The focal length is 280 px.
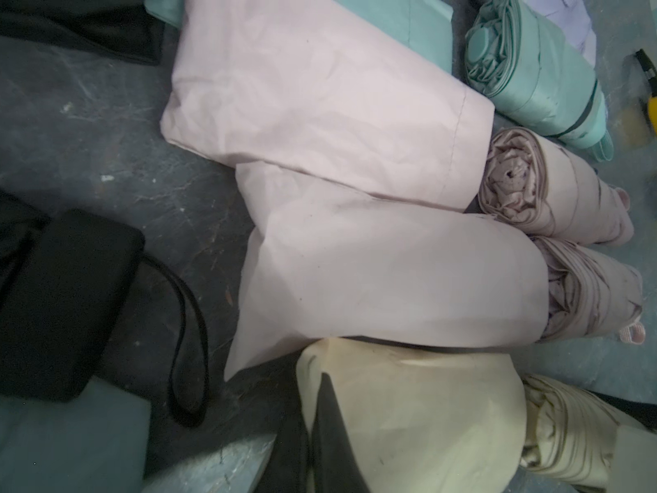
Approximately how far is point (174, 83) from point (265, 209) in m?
0.061

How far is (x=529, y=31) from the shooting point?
19.1cm

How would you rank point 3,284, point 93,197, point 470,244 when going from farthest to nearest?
point 470,244 > point 93,197 > point 3,284

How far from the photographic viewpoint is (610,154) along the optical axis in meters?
0.311

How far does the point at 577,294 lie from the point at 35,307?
0.812 feet

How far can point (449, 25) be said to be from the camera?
0.190 m

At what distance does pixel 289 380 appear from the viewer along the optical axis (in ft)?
0.430

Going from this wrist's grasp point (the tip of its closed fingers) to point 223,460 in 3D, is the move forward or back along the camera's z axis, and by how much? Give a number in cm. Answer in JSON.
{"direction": "forward", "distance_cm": 1.8}

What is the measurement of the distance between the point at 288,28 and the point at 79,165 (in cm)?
10.1

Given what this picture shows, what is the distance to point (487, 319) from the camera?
0.448ft

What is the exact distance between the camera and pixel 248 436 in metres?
0.120

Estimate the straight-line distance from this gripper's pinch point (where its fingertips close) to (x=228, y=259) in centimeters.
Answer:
6.3

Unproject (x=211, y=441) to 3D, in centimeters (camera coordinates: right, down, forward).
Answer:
(-4.9, 7.6, 11.3)

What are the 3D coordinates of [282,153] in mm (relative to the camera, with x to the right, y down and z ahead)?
(-21, -40, 123)

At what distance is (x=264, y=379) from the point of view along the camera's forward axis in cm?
12.5

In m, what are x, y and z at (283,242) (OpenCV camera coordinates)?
(-0.016, -0.001, 0.094)

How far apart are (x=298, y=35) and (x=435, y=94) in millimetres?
83

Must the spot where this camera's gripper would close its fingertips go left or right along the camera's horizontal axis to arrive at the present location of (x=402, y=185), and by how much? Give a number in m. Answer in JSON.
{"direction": "right", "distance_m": 0.048}

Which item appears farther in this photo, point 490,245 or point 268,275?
point 490,245

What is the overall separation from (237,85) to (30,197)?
0.086 m

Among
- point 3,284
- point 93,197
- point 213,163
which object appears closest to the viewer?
point 3,284

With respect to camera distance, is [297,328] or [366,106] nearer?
[297,328]

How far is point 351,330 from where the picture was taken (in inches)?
4.08

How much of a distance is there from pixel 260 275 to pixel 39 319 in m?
0.061

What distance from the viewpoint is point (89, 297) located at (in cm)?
7.7

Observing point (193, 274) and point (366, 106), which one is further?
point (366, 106)

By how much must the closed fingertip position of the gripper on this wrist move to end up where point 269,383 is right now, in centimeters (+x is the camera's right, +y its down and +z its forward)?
(-2.0, 1.1, 3.0)
